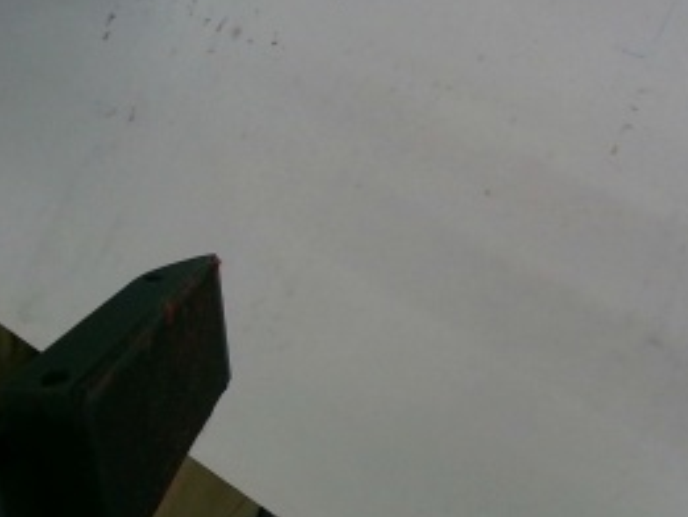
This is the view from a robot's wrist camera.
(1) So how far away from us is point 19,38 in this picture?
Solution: approx. 37.6 centimetres
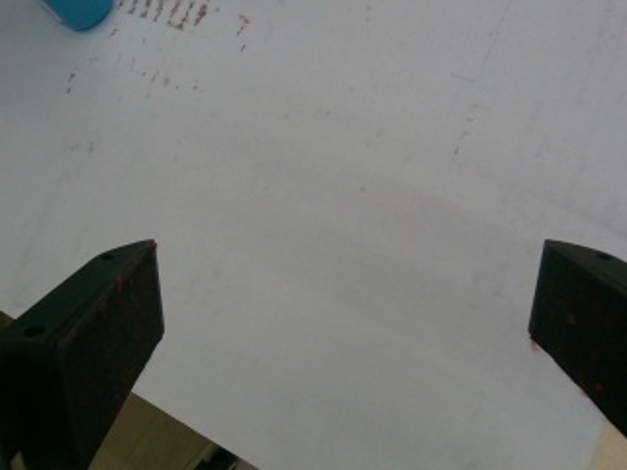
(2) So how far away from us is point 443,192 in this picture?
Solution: approx. 26.3 centimetres
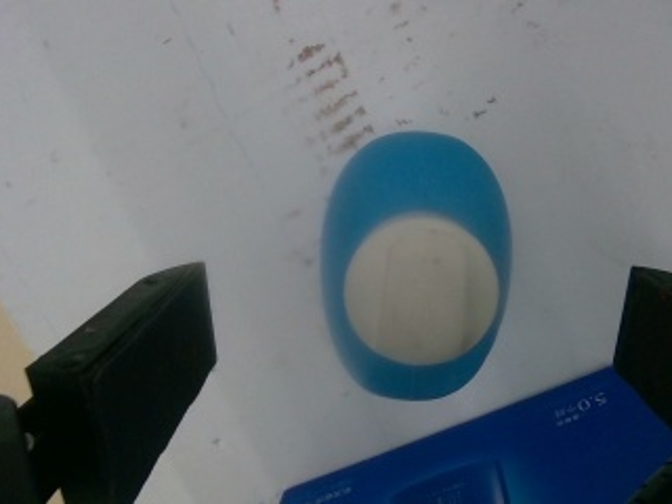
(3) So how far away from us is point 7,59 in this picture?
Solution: approx. 28.0 centimetres
